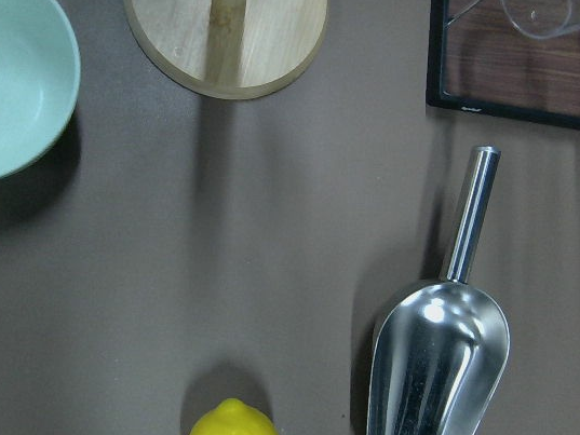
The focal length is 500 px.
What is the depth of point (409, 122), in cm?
39.0
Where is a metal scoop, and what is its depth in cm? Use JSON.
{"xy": [442, 337], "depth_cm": 34.7}
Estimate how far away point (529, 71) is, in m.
0.405
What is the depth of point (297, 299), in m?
0.362
